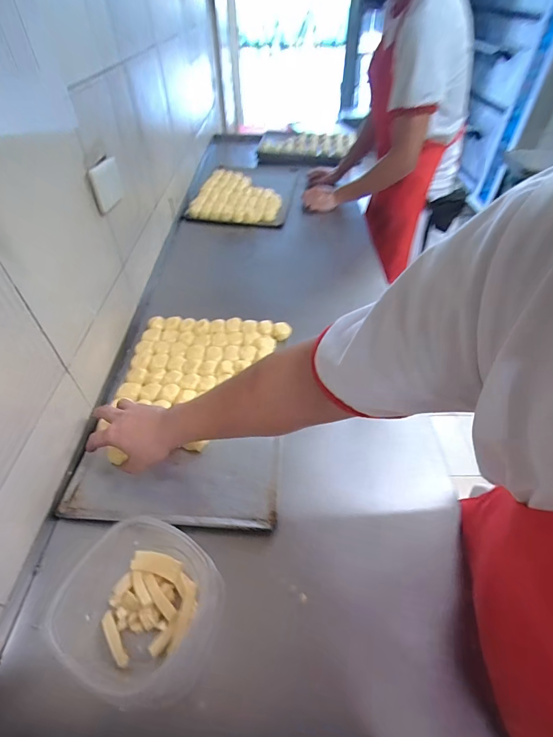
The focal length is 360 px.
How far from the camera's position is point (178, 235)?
1147 mm

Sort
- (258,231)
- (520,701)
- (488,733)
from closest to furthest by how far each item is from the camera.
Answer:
(520,701) → (488,733) → (258,231)

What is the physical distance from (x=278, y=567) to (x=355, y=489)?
17.0 centimetres

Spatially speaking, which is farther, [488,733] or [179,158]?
[179,158]

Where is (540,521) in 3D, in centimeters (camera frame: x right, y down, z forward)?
(17.1, 9.9, 23.2)

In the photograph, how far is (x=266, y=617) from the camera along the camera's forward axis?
0.441m

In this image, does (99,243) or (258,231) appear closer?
(99,243)

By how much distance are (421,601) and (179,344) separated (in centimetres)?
61.5

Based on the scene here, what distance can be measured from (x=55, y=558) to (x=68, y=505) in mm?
71

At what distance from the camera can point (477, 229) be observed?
7.91 inches

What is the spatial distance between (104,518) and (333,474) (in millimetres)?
356

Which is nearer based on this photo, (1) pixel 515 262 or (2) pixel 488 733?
(1) pixel 515 262

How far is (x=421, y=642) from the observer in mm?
431

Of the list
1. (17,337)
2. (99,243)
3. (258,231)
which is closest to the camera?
(17,337)

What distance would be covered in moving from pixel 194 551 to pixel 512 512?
372 millimetres

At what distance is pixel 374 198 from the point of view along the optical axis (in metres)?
1.197

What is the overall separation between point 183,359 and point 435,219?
0.995 meters

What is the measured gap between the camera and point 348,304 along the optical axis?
1.136m

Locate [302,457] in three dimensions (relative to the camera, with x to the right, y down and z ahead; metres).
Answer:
(0.043, 0.148, 0.593)

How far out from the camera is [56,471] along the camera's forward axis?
1.814ft

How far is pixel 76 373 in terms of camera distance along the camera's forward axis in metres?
0.595

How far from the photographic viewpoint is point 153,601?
435 mm

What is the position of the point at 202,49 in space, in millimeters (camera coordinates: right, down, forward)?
(-335, -1453, 1624)
